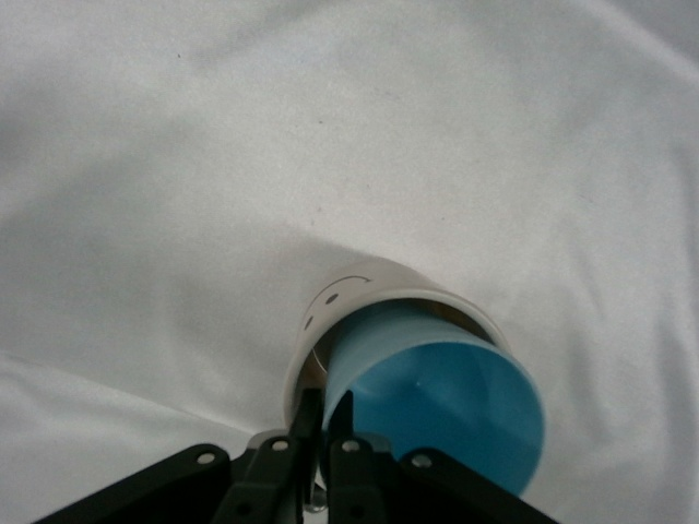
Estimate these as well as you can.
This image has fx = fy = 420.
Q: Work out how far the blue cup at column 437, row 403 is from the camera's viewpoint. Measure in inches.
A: 8.1 in from the camera.
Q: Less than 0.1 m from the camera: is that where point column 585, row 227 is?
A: no
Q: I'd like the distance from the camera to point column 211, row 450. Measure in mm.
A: Maybe 114 mm.
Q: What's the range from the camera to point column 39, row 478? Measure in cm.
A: Approximately 24.5 cm.
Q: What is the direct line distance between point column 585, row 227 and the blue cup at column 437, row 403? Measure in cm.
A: I get 13.8 cm.
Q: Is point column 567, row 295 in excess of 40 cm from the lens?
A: no
